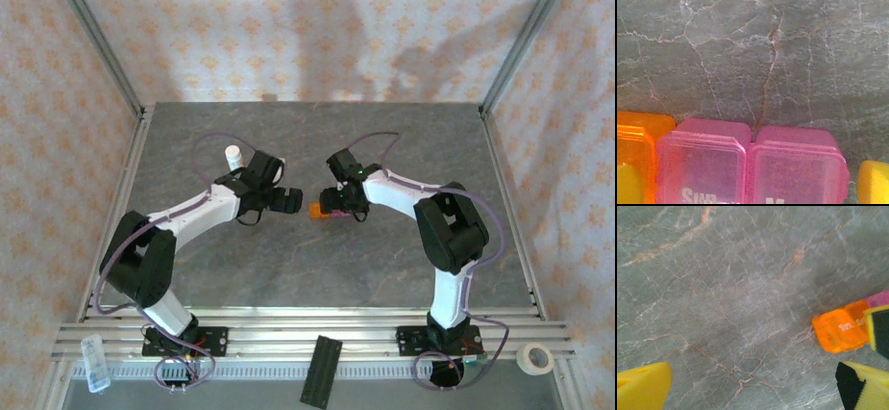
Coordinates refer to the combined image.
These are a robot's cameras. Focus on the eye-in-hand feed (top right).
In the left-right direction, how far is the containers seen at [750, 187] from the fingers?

0.2 centimeters to the right

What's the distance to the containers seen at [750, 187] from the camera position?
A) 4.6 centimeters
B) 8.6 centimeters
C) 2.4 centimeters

B) 8.6 centimeters

